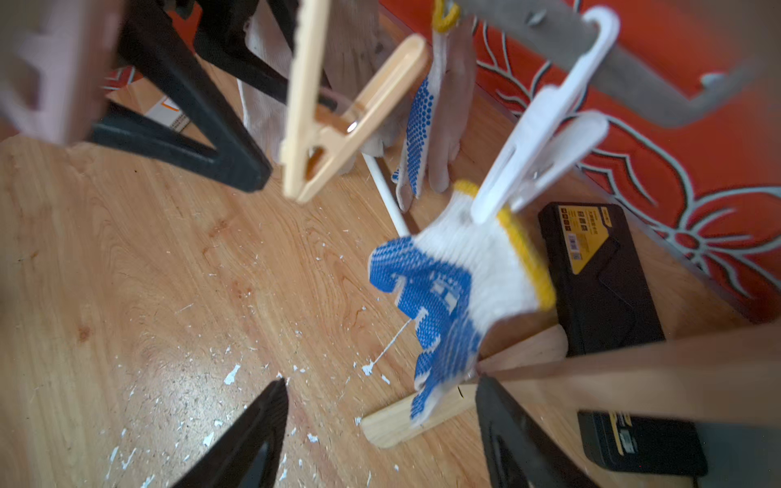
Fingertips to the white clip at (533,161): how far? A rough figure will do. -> 92 mm.
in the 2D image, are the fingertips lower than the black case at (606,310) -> Yes.
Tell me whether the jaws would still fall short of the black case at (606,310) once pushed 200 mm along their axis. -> No.
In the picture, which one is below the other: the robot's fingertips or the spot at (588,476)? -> The spot at (588,476).
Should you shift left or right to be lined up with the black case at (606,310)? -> Right.
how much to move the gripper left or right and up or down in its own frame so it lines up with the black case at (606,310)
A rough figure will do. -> 228 mm to the right; 100 mm down.
